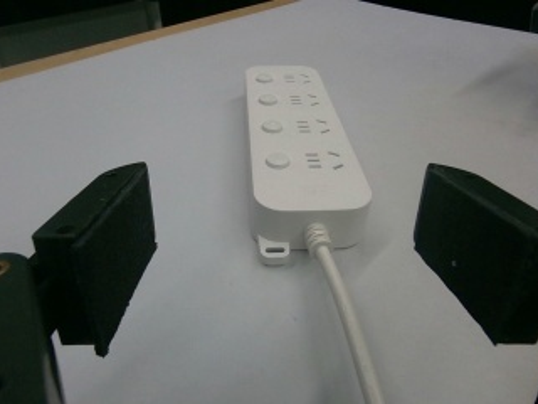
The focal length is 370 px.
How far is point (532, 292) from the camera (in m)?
0.074
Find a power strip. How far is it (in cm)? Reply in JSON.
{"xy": [306, 152], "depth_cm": 23.7}
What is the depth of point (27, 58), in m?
1.580
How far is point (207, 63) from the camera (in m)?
0.449
